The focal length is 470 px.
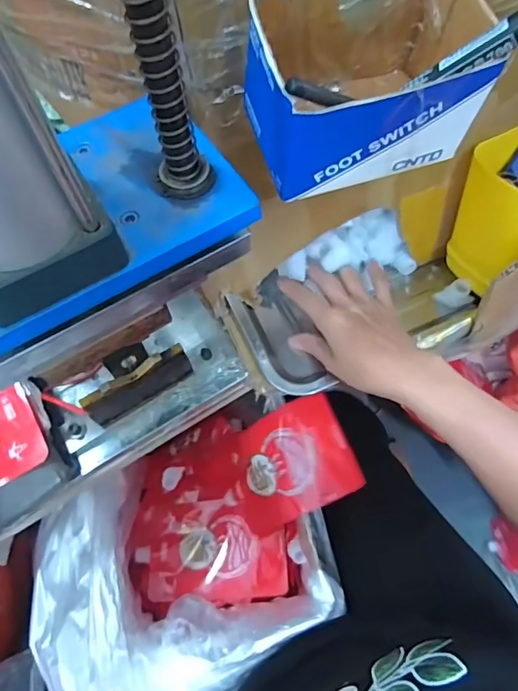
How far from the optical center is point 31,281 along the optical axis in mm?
228

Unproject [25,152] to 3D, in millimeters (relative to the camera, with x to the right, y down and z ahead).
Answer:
(-90, -75, 182)

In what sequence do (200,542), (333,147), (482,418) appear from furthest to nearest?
(200,542), (482,418), (333,147)

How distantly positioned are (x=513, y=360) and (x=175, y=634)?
2.518 feet

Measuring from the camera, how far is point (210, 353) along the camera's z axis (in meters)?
0.47

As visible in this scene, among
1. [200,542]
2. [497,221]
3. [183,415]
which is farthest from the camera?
[200,542]

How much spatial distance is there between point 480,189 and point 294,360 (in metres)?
0.23

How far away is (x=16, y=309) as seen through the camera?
9.38 inches

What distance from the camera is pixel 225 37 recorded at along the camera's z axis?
10.91 inches

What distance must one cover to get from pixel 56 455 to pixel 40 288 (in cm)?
23.5

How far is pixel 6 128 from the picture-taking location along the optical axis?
0.563 feet

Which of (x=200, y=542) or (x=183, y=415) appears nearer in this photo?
(x=183, y=415)

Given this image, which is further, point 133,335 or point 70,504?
point 70,504

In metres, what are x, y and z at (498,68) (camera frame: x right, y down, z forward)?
(0.124, -0.143, 0.239)

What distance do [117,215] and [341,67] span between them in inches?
6.90

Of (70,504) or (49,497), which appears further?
(70,504)

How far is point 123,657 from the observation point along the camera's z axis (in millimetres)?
422

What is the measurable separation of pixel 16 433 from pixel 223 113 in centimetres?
32.1

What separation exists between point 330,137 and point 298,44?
0.08 meters

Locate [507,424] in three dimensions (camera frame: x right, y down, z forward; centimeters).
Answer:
(19.0, 6.0, 36.0)

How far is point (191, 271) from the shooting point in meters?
0.31

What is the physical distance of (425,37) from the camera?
0.29 metres

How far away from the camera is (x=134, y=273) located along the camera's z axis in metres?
0.26
